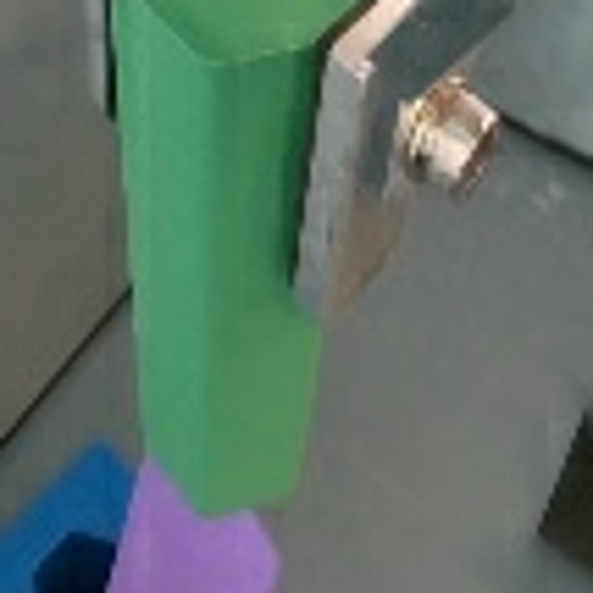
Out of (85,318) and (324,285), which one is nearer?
(324,285)

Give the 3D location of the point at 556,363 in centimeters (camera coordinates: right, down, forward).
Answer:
(14.9, 2.9, 52.7)

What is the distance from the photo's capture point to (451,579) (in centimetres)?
44.5

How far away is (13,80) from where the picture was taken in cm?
48.1

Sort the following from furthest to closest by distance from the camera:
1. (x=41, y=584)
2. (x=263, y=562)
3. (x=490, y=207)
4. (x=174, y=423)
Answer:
1. (x=490, y=207)
2. (x=41, y=584)
3. (x=263, y=562)
4. (x=174, y=423)

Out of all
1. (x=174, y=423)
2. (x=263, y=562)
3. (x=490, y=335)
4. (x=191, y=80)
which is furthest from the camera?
(x=490, y=335)

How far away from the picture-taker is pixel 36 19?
0.494m

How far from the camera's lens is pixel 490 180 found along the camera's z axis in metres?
0.609

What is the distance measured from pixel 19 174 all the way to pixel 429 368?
250 mm

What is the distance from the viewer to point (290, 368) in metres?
0.174

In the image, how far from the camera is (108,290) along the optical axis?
512mm

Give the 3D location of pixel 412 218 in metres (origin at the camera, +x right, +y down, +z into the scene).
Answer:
(0.074, -0.038, 0.583)

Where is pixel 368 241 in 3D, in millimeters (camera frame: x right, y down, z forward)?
(11, -6, 138)

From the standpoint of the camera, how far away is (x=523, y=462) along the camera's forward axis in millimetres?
488

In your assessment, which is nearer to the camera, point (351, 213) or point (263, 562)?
point (351, 213)

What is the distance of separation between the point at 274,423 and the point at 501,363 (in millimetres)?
360

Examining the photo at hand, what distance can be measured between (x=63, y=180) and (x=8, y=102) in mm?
46

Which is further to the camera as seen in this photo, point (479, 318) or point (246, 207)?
point (479, 318)

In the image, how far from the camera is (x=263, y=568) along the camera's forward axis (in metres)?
0.268

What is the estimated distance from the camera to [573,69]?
2.034 feet

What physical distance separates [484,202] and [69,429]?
0.297m

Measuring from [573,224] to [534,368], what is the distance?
10.3 cm

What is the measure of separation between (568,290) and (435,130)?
463 mm
